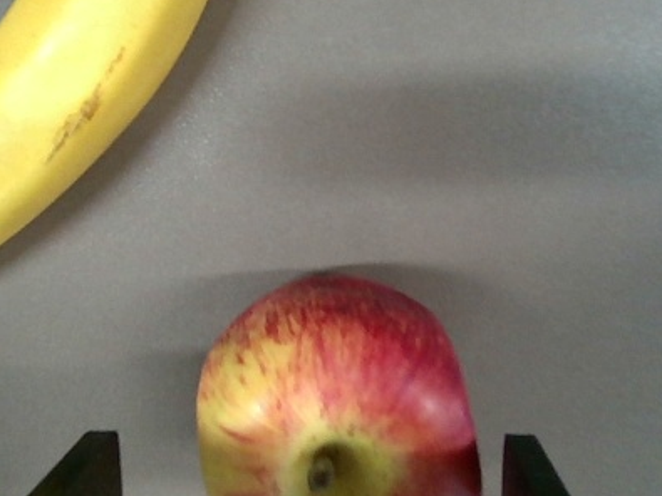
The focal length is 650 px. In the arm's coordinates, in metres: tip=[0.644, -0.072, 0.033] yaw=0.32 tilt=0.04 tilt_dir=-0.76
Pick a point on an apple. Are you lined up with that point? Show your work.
Apple: at (339, 438)
Spot straight below the gripper: (311, 470)
Error right in the image: about 0.007 m
Error up in the image: about 0.019 m
Image right, in the arm's axes = (cos(yaw), sin(yaw)) = (cos(0.32), sin(0.32)) = (0.949, 0.315)
Image up, in the arm's axes = (-sin(yaw), cos(yaw)) = (-0.315, 0.949)
Move = error right * image right + error up * image up = 0.007 * (0.949, 0.315) + 0.019 * (-0.315, 0.949) = (0.001, 0.020) m
Goal = tip + move = (0.644, -0.072) + (0.001, 0.020) = (0.645, -0.052) m
Distance to move = sqrt(0.001^2 + 0.020^2) = 0.02002 m
Lined up (within 0.02 m)? 0.02002 >= 0.02, so no
